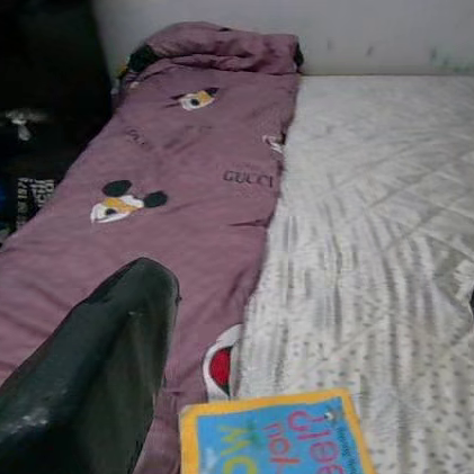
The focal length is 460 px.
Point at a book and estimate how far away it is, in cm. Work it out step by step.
Location: (285, 467)
Opposite edges: (185, 467), (372, 465)
Apparent size = √((372 - 185)² + (467 - 465)²) = 187 px
Actual size ≈ 18.7 cm
Distance = focal length × actual size / apparent size = 460 × 18.7 / 187 = 46.0 cm
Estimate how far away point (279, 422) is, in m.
0.496
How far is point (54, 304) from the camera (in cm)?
62.1
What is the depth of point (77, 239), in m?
0.750
